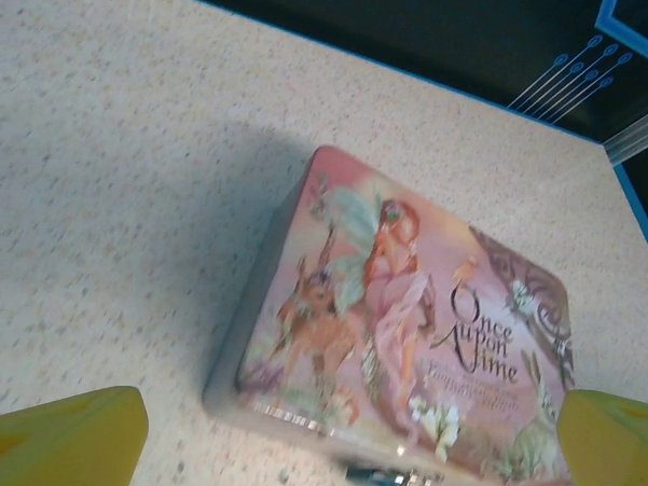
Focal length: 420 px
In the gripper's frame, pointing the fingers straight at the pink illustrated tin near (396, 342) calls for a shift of 2.6 centimetres right and 8.5 centimetres down.
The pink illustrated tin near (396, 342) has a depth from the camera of 24.8 centimetres.
